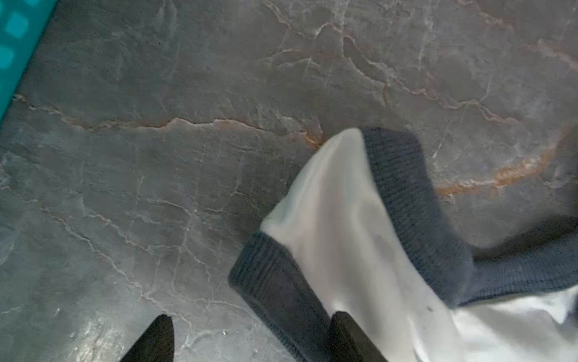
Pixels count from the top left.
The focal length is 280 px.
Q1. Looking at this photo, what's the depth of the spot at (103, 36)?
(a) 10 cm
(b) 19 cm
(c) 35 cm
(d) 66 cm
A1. a

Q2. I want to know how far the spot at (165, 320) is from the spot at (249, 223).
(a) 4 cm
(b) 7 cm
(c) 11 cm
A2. a

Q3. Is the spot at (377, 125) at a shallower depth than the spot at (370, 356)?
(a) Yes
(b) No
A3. b

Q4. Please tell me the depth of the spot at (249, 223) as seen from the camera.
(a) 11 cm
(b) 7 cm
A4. a

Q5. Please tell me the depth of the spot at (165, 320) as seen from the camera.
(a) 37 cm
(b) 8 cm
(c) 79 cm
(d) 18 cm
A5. b

